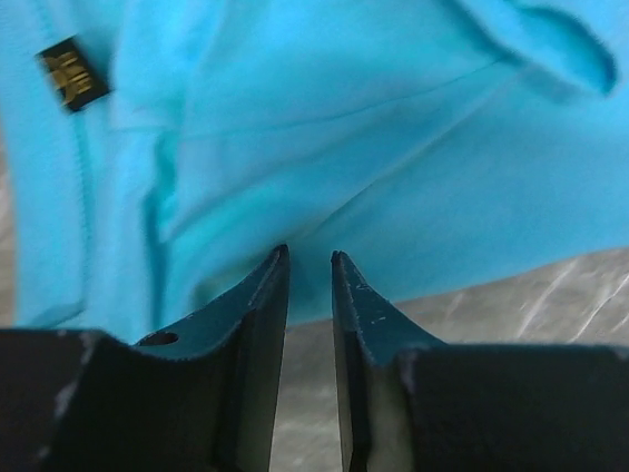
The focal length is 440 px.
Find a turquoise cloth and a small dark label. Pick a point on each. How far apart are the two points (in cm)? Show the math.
Turquoise cloth: pixel (448, 110), depth ≈ 14.1 cm
Small dark label: pixel (79, 87), depth ≈ 11.8 cm
Offset across the image ≈ 10.7 cm
Depth offset = 14.1 − 11.8 = 2.3 cm
Total distance = √(offset across the image² + depth offset²) = √(10.7² + 2.3²) = 10.9 cm
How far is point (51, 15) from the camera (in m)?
0.119
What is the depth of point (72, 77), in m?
0.117
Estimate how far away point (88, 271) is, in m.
0.136
